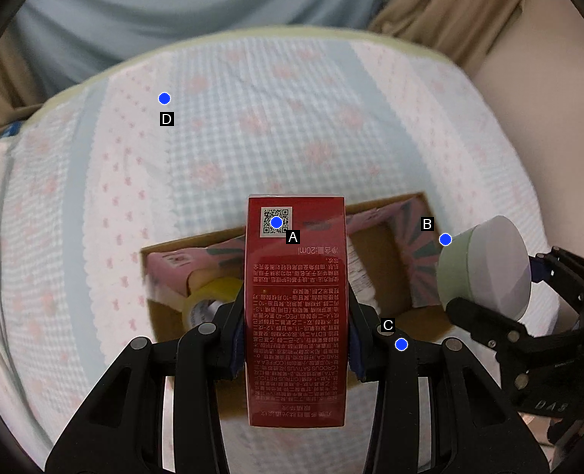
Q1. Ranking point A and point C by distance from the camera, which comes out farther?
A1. point A

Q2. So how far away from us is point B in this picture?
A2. 342mm

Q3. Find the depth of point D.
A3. 336mm

